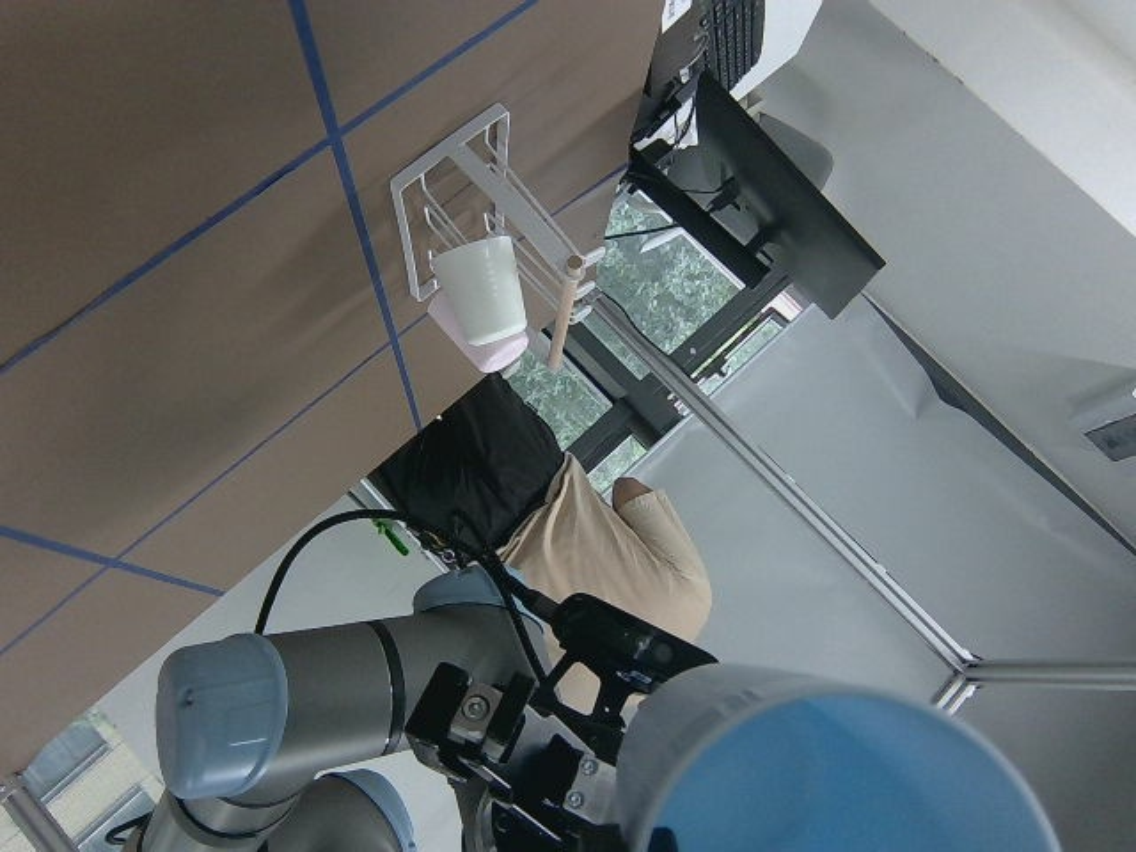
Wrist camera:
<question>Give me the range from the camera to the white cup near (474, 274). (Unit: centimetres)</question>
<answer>71.2</answer>
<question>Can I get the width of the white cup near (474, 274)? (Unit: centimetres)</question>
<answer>6.2</answer>
